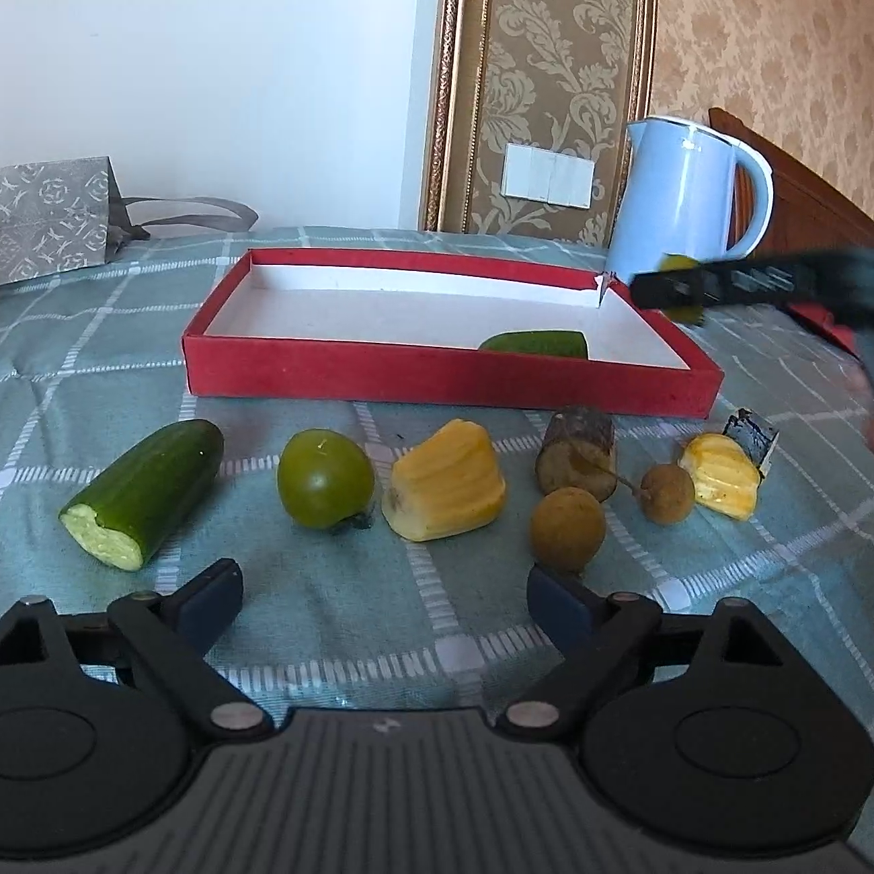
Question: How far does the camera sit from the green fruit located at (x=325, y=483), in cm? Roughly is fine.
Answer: about 17cm

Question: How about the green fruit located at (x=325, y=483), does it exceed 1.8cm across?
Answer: yes

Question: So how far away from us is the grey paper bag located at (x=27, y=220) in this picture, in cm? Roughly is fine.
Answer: about 37cm

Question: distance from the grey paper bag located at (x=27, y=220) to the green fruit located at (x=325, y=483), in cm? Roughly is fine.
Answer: about 47cm

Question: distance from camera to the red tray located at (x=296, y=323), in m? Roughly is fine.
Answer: about 0.33m

